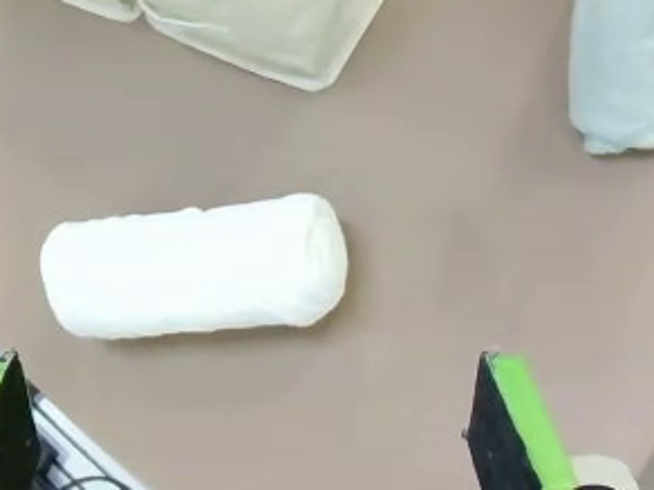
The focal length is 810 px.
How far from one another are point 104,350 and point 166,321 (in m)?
0.110

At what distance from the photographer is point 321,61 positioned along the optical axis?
598 mm

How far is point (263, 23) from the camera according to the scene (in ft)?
1.794

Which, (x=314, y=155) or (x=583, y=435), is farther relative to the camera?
(x=314, y=155)

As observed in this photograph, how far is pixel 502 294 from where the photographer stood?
521 millimetres

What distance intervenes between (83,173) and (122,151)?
4.2cm

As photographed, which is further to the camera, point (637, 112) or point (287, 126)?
point (287, 126)

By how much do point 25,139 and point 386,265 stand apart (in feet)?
1.268

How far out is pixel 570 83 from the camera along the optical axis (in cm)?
54.5

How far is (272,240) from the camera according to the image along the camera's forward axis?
0.511 m

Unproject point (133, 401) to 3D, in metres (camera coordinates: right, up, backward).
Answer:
(-0.145, -0.121, -0.599)

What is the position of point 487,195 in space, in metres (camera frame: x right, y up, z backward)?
(0.109, 0.032, -0.545)

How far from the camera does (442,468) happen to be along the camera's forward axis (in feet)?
1.647

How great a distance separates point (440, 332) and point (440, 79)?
185 mm

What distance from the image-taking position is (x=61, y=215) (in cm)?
68.4

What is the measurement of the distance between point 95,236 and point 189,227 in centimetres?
7.4

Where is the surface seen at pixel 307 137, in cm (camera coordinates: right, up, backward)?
(-1.4, 8.1, -61.3)

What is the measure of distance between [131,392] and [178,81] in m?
0.266

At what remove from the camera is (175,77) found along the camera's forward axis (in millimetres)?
682

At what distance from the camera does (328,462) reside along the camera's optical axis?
1.744ft
